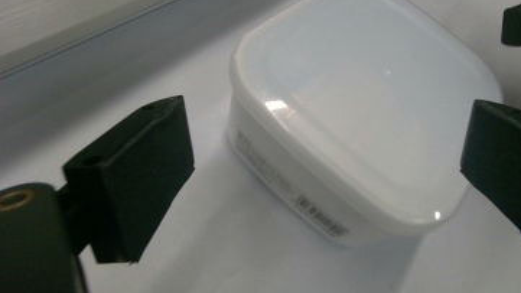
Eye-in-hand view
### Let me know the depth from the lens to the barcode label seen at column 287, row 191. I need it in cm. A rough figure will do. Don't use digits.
fifteen centimetres

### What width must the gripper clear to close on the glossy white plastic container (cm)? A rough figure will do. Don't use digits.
eleven centimetres

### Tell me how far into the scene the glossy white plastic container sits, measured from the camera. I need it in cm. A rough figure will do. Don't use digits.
fifteen centimetres

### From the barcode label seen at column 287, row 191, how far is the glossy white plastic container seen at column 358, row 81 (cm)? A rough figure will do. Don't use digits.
six centimetres

